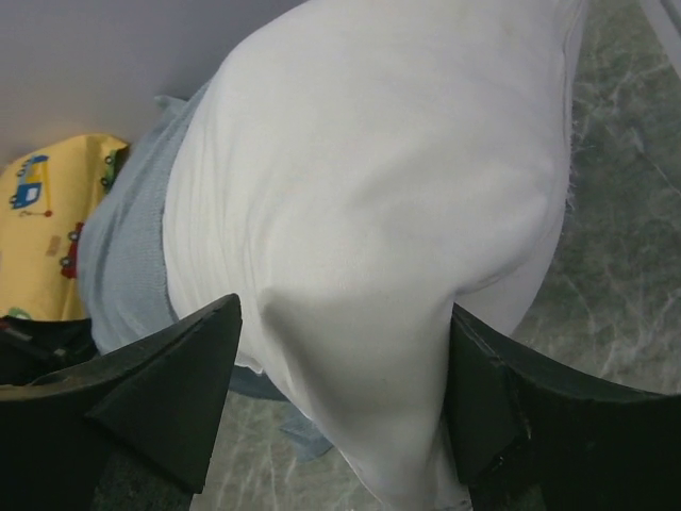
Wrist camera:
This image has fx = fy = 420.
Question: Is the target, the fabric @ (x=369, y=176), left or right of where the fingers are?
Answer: From what I can see, right.

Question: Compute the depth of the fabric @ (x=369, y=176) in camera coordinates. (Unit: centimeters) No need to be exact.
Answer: Estimated at 15 centimetres.

